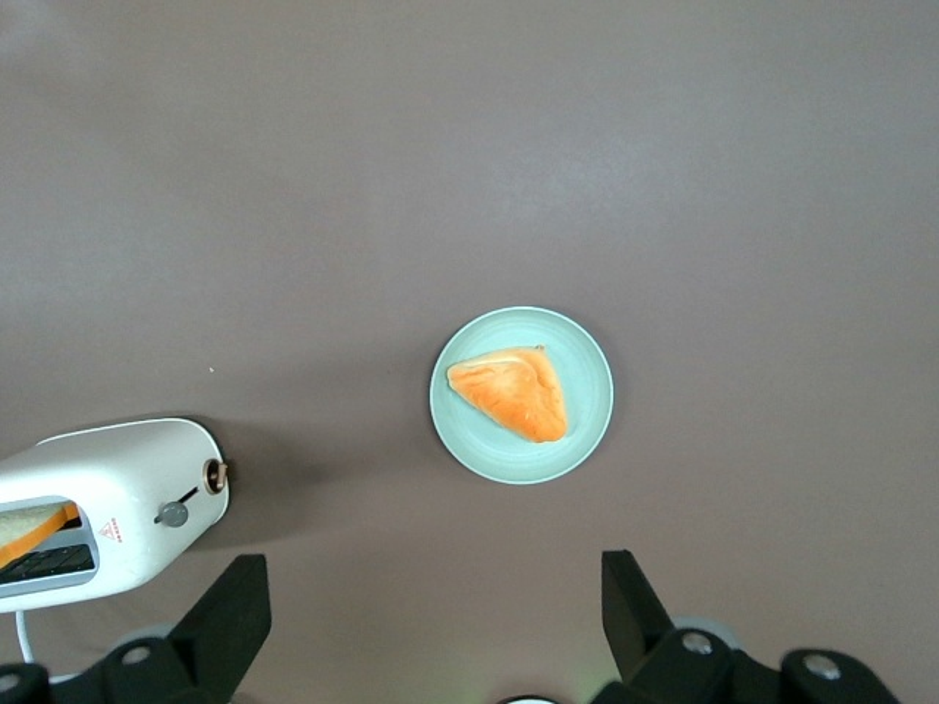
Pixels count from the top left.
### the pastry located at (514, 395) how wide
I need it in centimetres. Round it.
10 cm

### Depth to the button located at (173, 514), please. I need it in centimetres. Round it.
52 cm

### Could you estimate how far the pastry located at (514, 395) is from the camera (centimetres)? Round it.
59 cm

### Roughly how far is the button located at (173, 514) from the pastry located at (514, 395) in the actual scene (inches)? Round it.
14 in

